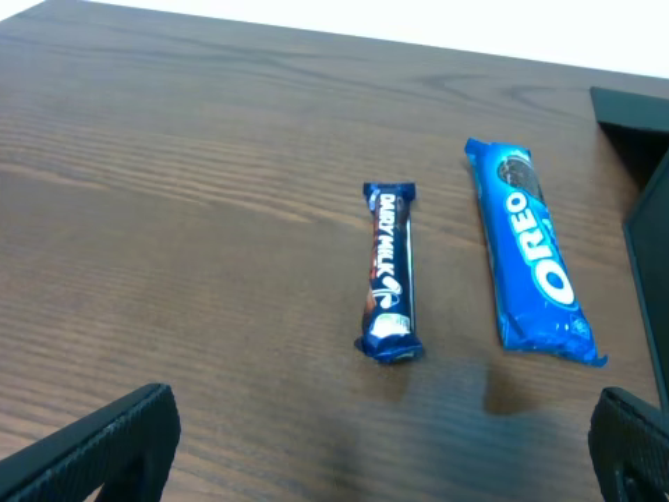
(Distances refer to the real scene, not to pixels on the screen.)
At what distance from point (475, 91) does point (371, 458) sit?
0.400 meters

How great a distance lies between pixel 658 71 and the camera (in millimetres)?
518

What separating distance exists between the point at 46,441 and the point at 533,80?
0.552m

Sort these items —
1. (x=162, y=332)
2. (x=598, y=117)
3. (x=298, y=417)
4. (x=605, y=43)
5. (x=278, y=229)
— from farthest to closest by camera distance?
(x=605, y=43) > (x=598, y=117) > (x=278, y=229) > (x=162, y=332) > (x=298, y=417)

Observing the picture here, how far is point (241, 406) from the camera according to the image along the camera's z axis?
9.41 inches

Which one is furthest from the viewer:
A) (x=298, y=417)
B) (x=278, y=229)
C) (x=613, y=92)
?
(x=613, y=92)

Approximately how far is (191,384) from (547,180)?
1.016 ft

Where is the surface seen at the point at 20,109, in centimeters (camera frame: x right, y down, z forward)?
(-28.4, -12.9, 43.9)

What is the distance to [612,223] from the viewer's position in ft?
1.082

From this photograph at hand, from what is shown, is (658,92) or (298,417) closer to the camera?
(298,417)

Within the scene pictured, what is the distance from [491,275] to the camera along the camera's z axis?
0.971ft

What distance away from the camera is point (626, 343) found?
25.7 cm

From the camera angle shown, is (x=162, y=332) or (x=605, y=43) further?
(x=605, y=43)

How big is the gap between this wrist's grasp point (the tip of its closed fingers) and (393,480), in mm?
139

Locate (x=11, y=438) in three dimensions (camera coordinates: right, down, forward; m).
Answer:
(-0.154, 0.090, 0.232)

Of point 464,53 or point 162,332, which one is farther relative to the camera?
point 464,53

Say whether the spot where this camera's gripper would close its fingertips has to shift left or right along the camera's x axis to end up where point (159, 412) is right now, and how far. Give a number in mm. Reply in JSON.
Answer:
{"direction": "left", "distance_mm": 43}

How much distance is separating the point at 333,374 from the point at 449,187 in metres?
0.188

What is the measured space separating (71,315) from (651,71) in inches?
25.64

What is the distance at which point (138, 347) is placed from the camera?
10.42 inches

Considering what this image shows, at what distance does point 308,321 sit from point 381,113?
0.251 m

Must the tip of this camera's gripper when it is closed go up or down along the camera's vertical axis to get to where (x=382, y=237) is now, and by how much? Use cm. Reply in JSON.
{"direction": "up", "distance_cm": 4.2}

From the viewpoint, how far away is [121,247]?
1.047 feet

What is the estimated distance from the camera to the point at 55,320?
28.0 centimetres

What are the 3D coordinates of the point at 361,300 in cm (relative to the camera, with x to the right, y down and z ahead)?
(1.8, 3.1, 28.4)

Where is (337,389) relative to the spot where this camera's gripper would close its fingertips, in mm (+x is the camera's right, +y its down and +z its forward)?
(-7, 41, 149)

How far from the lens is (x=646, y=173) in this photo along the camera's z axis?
14.74 inches
